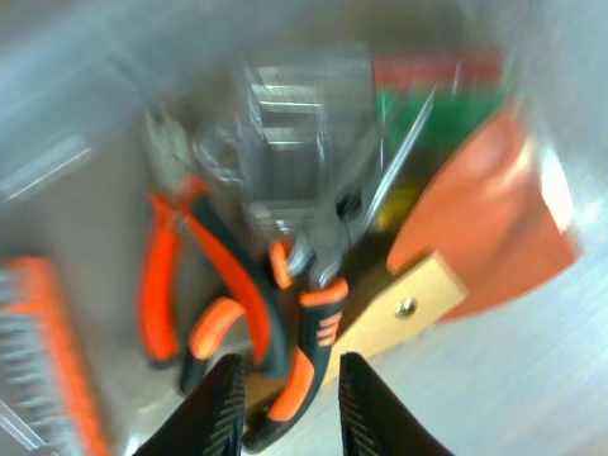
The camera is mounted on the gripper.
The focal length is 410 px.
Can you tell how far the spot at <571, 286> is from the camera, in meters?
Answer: 0.230 meters.
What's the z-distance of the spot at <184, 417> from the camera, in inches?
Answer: 2.5 inches.
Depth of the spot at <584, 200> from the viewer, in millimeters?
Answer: 216 millimeters.
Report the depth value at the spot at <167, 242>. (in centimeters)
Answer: 18.4 centimeters.
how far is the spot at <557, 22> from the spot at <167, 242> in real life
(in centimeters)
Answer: 20.3 centimeters.
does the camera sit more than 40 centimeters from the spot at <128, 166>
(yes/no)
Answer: No.
